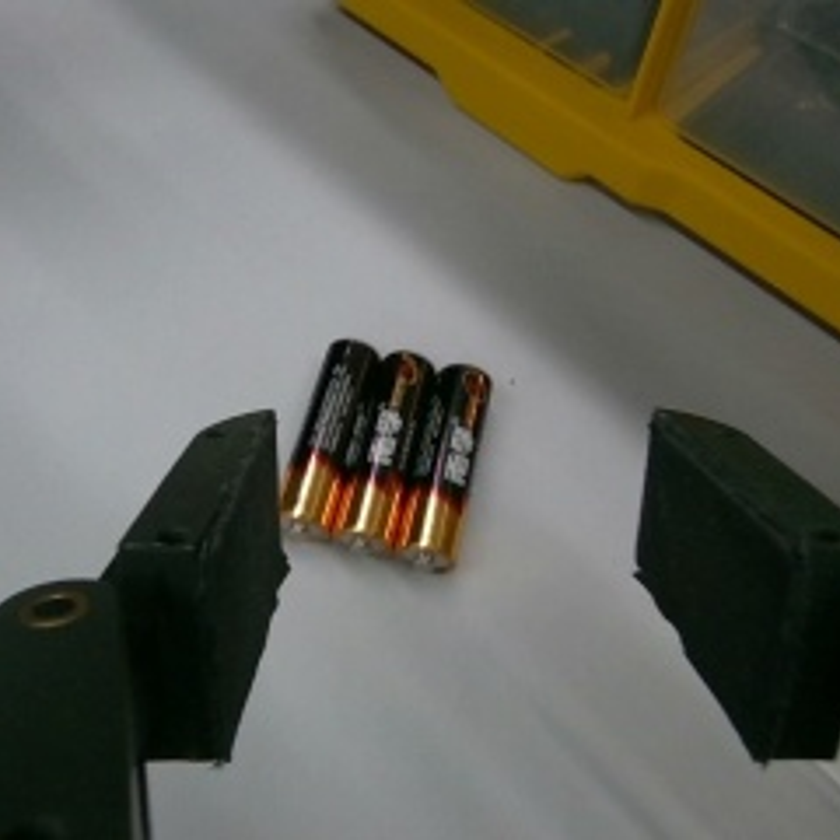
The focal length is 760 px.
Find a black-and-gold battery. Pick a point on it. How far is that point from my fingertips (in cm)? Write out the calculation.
Where the fingertips would meet: pixel (457, 464), depth ≈ 11.2 cm
Black-and-gold battery: pixel (369, 519), depth ≈ 16.6 cm
Forward = object depth - fingertip depth = 16.6 - 11.2 = 5.4 cm
Right of the fingertips ≈ -1.5 cm
Down from the fingertips ≈ 1.5 cm
Straight-line distance = sqrt(forward^2 + right^2 + down^2) = sqrt(5.4^2 + (-1.5)^2 + 1.5^2) = 5.8 cm
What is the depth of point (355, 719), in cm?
15.4
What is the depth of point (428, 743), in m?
0.152
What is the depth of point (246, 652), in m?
0.083
